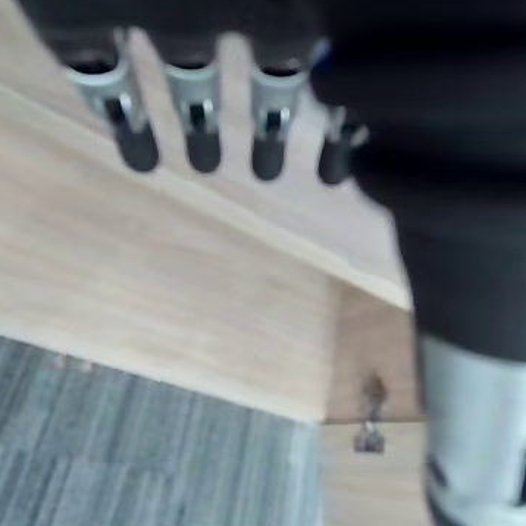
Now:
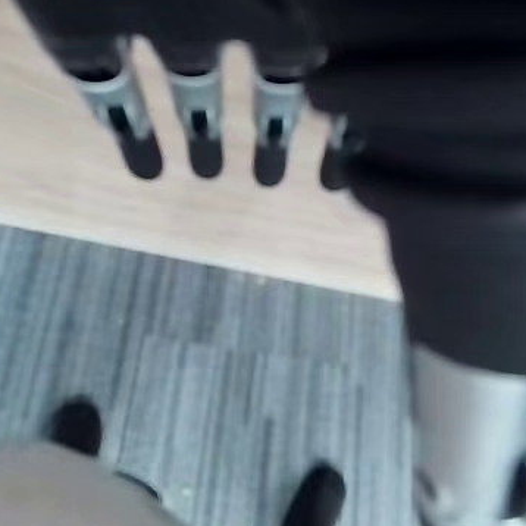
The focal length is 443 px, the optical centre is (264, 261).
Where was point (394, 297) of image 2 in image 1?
[243, 401]
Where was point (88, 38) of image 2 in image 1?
on the gripper
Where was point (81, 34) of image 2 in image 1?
on the gripper
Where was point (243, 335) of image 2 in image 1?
[46, 433]
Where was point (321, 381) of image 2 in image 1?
[135, 495]
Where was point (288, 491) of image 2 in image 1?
out of view
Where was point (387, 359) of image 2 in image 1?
[221, 471]
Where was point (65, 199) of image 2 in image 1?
out of view
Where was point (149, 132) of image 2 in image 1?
on the gripper
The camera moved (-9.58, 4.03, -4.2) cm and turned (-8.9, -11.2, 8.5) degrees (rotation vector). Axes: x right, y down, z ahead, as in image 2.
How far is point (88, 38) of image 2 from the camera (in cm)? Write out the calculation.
In image 1: it moves with the camera, so can't triangulate
Depth ≈ 6.5 cm
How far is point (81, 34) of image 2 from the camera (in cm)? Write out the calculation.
In image 1: it moves with the camera, so can't triangulate
Depth ≈ 6.3 cm
